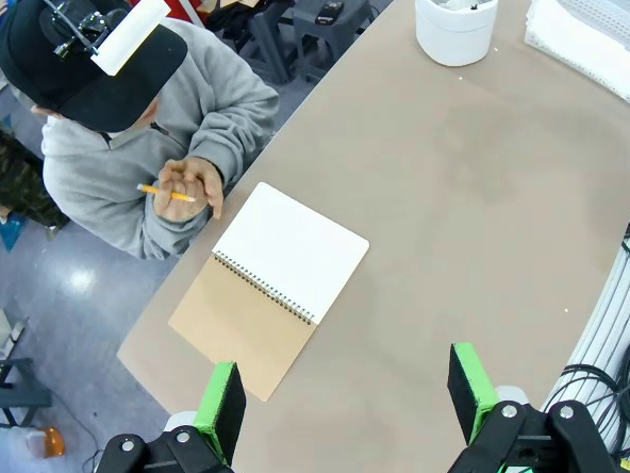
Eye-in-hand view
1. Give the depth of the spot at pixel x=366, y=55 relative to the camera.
I'd say 66.5 centimeters.
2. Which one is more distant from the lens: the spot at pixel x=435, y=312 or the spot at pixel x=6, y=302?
The spot at pixel x=6, y=302 is the more distant one.
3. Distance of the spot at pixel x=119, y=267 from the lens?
Roughly 163.9 centimeters.
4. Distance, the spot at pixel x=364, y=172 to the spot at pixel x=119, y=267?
Approximately 145.9 centimeters.
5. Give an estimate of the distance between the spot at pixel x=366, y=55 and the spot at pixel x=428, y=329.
Close to 49.7 centimeters.
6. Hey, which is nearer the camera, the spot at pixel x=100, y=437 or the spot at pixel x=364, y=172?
The spot at pixel x=364, y=172 is the nearer one.
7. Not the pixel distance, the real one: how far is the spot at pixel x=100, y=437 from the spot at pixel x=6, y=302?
105.5 centimeters
